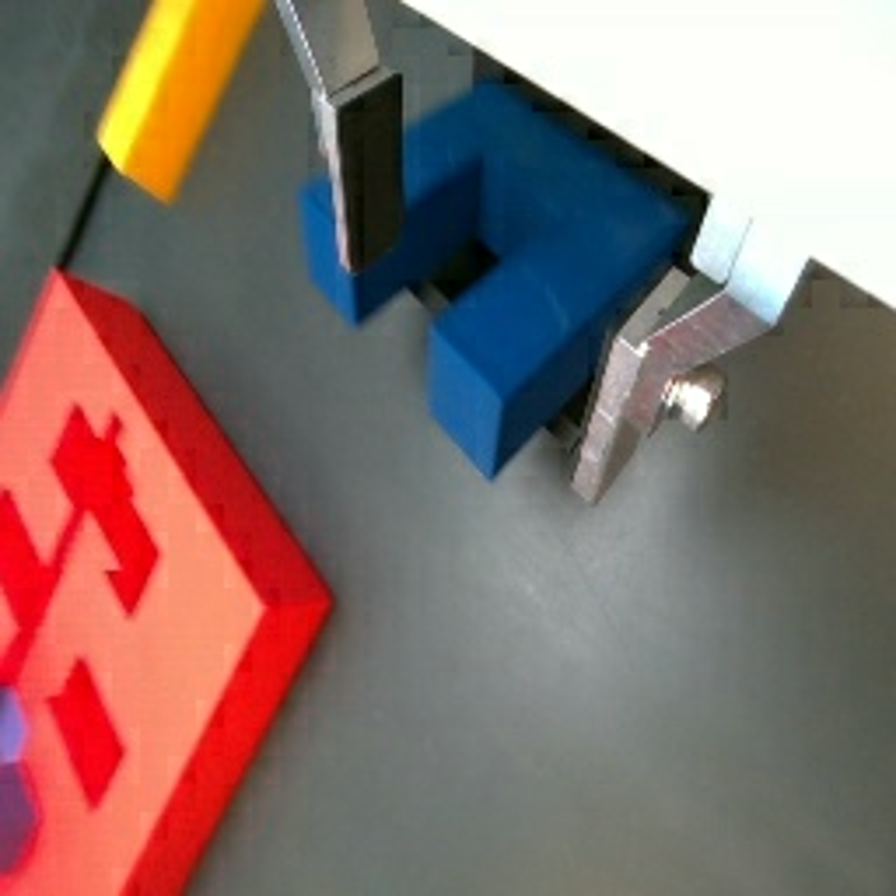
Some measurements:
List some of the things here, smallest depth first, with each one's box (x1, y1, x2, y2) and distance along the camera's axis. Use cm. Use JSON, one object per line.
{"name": "red shape sorter board", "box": [0, 273, 329, 896], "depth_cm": 26.4}
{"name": "yellow block", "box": [98, 0, 266, 203], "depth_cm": 33.5}

